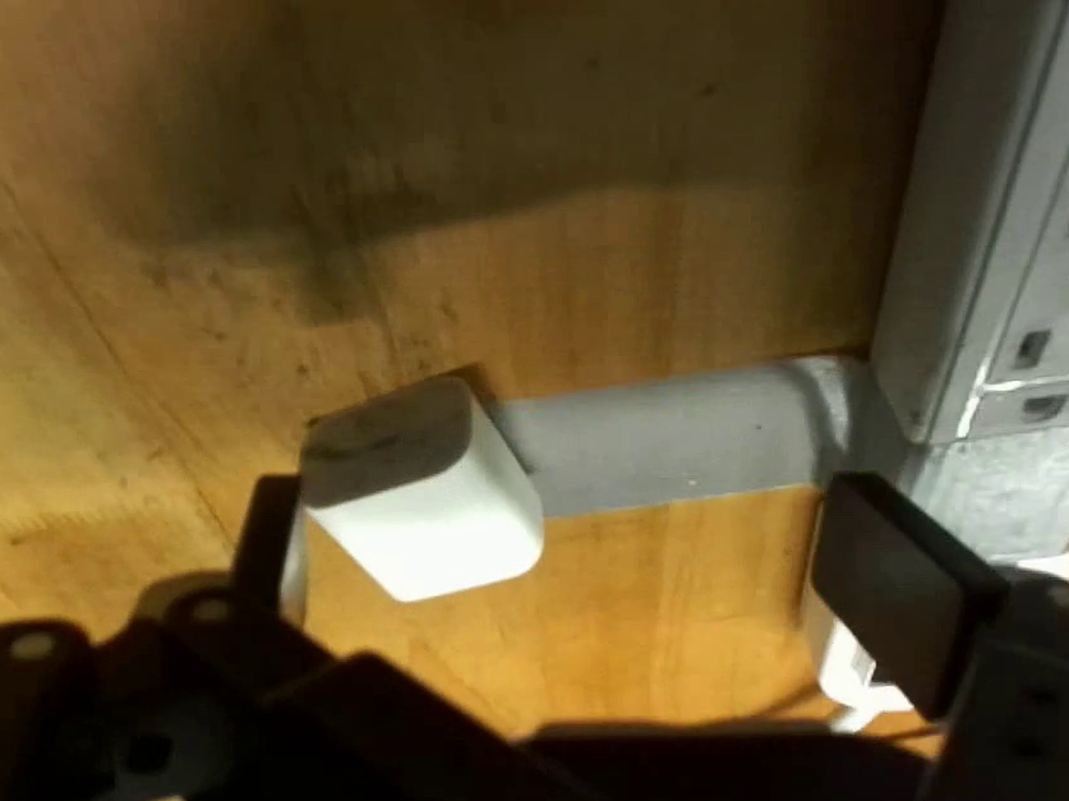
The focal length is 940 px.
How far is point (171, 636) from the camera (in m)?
0.11
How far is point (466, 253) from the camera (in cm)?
17.9
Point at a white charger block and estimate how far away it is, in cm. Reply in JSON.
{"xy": [418, 489], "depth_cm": 19.1}
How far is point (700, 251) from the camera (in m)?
0.18
